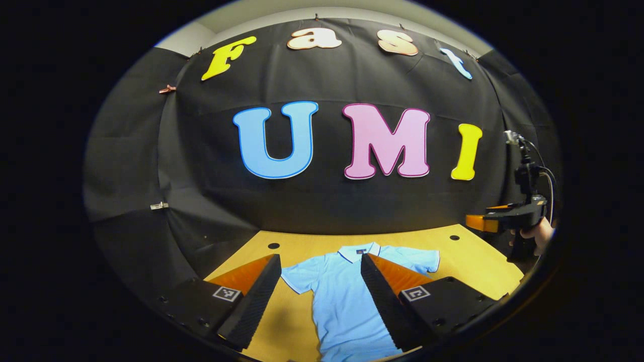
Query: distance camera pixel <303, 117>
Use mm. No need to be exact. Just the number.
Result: 520
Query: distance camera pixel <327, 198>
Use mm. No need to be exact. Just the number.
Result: 611
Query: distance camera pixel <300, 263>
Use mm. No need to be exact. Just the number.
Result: 500
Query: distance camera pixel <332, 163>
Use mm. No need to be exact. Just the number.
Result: 567
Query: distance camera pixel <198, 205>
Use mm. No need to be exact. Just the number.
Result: 568
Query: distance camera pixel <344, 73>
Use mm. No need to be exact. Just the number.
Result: 476
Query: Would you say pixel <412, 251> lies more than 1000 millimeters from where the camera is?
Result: nope
